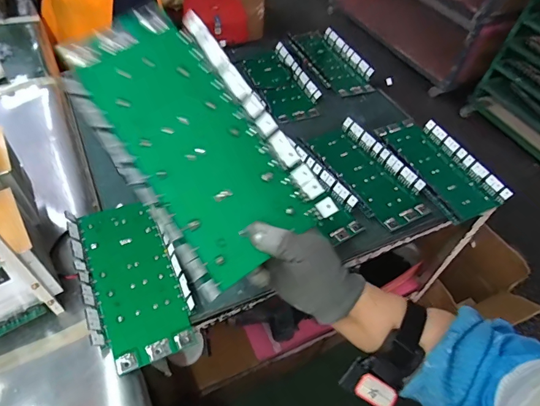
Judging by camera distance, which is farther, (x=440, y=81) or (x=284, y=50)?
(x=440, y=81)

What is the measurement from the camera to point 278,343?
3.180ft

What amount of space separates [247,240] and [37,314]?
1.218ft

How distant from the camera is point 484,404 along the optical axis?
336 millimetres

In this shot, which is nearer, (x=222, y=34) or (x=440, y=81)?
(x=222, y=34)

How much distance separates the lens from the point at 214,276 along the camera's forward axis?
369 mm

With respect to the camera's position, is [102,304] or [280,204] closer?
[280,204]

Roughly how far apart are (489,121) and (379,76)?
2.659 ft

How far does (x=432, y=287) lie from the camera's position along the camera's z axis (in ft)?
3.92

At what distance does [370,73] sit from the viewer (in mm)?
1042

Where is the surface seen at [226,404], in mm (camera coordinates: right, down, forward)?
(-133, 611, 1169)

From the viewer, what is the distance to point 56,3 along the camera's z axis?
1173 millimetres

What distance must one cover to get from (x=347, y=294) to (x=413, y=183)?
484mm

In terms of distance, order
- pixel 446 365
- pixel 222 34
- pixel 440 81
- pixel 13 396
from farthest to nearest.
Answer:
pixel 440 81
pixel 222 34
pixel 13 396
pixel 446 365

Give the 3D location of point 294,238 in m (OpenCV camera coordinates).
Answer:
(0.024, 0.034, 0.376)

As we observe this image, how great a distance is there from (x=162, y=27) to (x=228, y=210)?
0.670ft

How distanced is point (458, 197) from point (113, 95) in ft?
2.27

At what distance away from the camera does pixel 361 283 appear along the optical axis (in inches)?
15.53

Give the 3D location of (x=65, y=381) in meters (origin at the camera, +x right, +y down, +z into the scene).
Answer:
(-0.281, 0.245, 0.526)

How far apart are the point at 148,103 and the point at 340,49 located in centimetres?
86.6

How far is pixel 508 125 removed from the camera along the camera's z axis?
2.17 metres

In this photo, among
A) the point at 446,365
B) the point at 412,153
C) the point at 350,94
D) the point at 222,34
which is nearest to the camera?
the point at 446,365

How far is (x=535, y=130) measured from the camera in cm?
204.8
